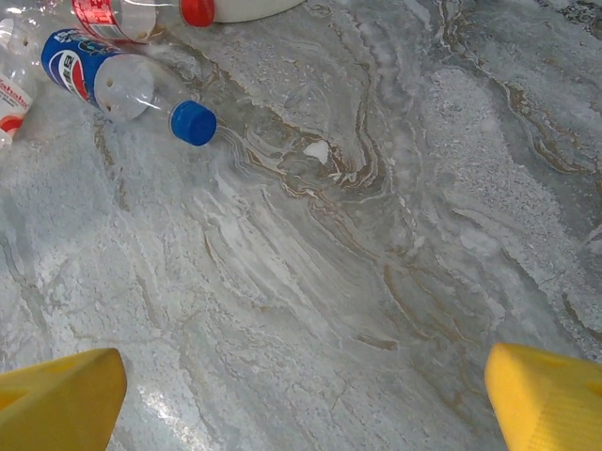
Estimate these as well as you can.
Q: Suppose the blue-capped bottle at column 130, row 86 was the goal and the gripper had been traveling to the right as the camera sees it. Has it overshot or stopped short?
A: overshot
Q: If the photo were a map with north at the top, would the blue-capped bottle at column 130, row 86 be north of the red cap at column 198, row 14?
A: no
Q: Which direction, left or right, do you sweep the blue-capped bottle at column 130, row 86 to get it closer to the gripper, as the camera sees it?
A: right
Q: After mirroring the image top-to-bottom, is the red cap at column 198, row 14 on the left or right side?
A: left
